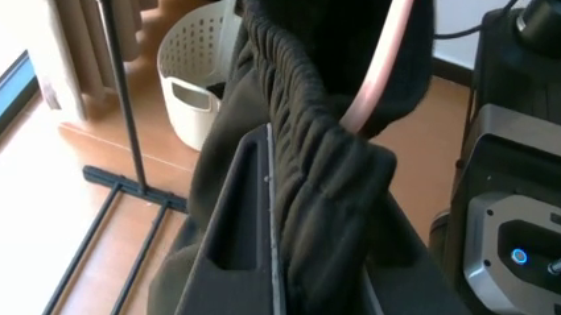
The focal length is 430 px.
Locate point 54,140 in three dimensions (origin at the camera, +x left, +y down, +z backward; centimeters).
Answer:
(75.8, -5.8, -141.0)

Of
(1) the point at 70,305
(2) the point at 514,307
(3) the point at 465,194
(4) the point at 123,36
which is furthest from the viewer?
(4) the point at 123,36

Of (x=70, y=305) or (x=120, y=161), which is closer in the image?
(x=70, y=305)

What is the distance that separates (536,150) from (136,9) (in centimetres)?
131.8

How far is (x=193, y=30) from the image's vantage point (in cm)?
138.2

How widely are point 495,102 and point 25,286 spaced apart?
1234 millimetres

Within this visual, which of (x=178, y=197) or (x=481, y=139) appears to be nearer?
(x=481, y=139)

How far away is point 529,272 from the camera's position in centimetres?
45.9

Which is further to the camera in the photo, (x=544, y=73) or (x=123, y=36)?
(x=123, y=36)

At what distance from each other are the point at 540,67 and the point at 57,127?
1401 millimetres

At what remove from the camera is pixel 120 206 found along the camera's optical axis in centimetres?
132.5

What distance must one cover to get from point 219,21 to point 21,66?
2.409 feet

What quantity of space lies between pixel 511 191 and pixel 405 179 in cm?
100.9

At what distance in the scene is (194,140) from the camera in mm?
1410

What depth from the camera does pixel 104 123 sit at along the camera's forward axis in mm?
1480

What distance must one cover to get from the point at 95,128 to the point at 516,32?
1292 millimetres

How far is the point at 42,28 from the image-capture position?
3.820ft

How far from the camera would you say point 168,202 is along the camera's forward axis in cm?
134.5

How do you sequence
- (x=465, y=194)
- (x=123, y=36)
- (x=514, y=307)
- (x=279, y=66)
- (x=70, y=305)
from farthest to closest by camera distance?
(x=123, y=36)
(x=70, y=305)
(x=465, y=194)
(x=514, y=307)
(x=279, y=66)

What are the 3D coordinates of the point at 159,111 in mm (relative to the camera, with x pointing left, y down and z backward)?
(440, -167, -1538)

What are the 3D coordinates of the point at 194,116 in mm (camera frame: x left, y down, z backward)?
(253, -120, -1252)

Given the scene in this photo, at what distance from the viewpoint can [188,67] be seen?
144.7 cm

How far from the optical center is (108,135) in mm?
1456
